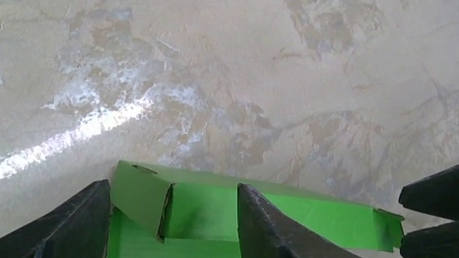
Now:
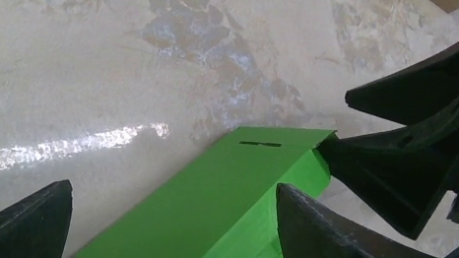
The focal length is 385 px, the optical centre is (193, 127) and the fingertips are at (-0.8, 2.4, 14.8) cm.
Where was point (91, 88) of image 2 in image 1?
[3, 199]
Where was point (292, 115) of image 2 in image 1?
[257, 139]
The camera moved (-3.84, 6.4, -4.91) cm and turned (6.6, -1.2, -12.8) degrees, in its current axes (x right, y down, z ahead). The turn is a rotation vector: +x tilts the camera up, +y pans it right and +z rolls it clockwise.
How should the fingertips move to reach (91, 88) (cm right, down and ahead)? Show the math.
In image 1: (3, 199)
Lens distortion: small
With the camera's turn undone = (3, 199) rotated by (-6.6, 1.2, 12.8) degrees = (-7, 201)
Shift in y = 201 - 88 = 113 px
Pixels from centre = 201 - 127 = 74 px
Depth = (focal length · move down - pixels from centre · move ahead) / shift = (385 · 6.4 - 74 · (-4.91)) / 113 = (2464 - (-363.34)) / 113 = 2827.34 / 113 = 25.0 cm
Right of the camera = (x - centre x) · depth / focal length = (91 - 193) · 25.0 / 385 = -6.6 cm
Down from the camera = (y - centre y) · depth / focal length = (88 - 127) · 25.0 / 385 = -2.5 cm
Offset = (right, down, depth) - fingertips = (-6.6, -2.5, 25.0) - (-0.8, 2.4, 14.8) = (-5.8, -4.9, 10.2) cm
Between the fingers? no
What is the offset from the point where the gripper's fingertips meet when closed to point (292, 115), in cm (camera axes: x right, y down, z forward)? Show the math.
In image 1: (257, 139)
Lens distortion: small
With the camera's turn undone = (257, 139) rotated by (-6.6, 1.2, 12.8) degrees = (257, 199)
Shift in y = 199 - 115 = 84 px
Pixels from centre = 199 - 127 = 72 px
Depth = (focal length · move down - pixels from centre · move ahead) / shift = (385 · 6.4 - 72 · (-4.91)) / 84 = (2464 - (-353.52)) / 84 = 2817.52 / 84 = 33.5 cm
Right of the camera = (x - centre x) · depth / focal length = (292 - 193) · 33.5 / 385 = 8.6 cm
Down from the camera = (y - centre y) · depth / focal length = (115 - 127) · 33.5 / 385 = -1.0 cm
Offset = (right, down, depth) - fingertips = (8.6, -1.0, 33.5) - (-0.8, 2.4, 14.8) = (9.4, -3.4, 18.7) cm
Between the fingers? no
